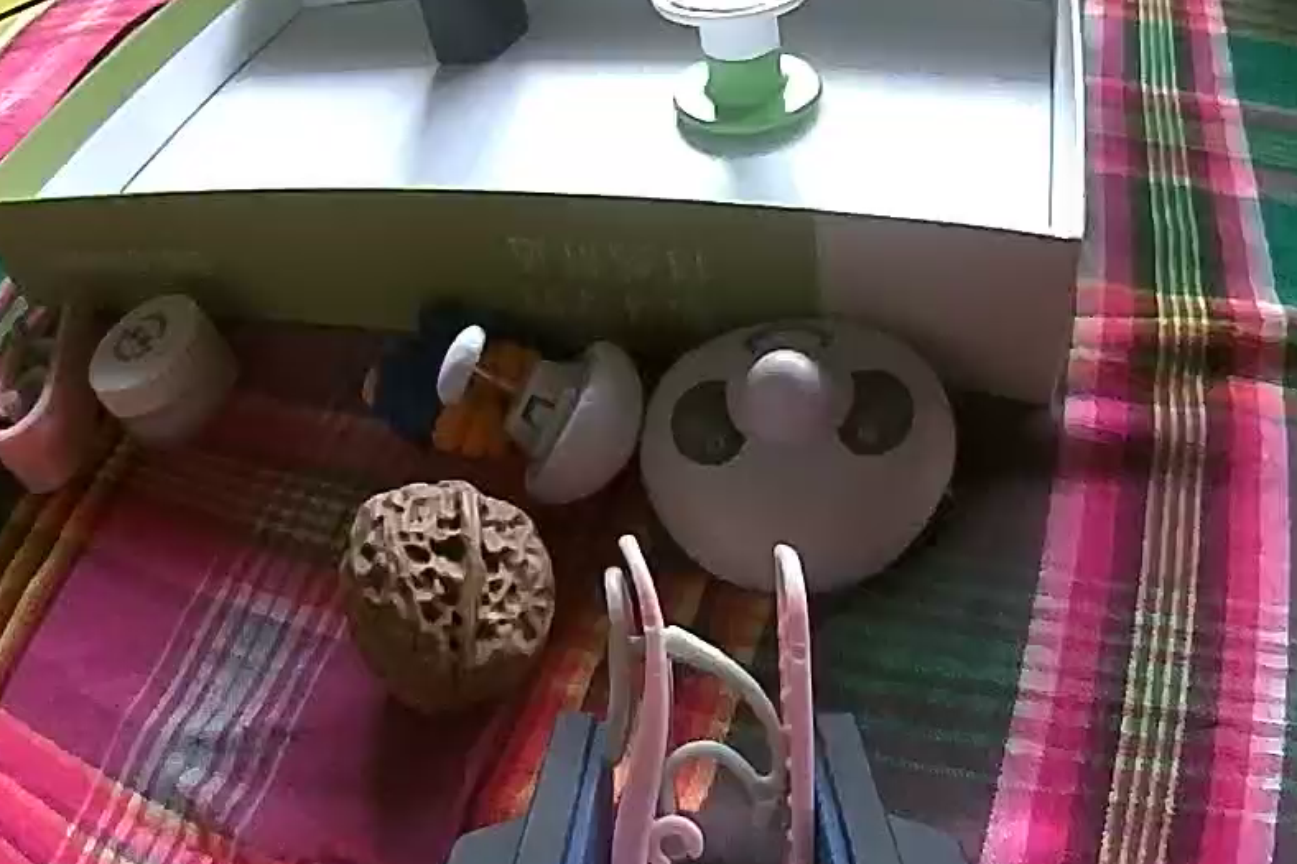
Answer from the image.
What's the range from the camera to the pink clip located at (x=649, y=840)? Use mm. Roughly is fine. Write numbers in words.
Answer:
One hundred four millimetres
Give the depth of the walnut located at (x=448, y=571) relative to the camera. Use mm. Roughly is fine. Write numbers in words.
Answer:
One hundred twenty-eight millimetres
I'd like to know the width of the walnut located at (x=448, y=571). Use mm. Roughly is fine. Write numbers in words.
Answer:
Twenty-nine millimetres
Estimate the real-world distance between the walnut located at (x=448, y=571) and the pink clip located at (x=649, y=840). Use mm. Roughly is fine. Write numbers in words.
Answer:
Forty-five millimetres
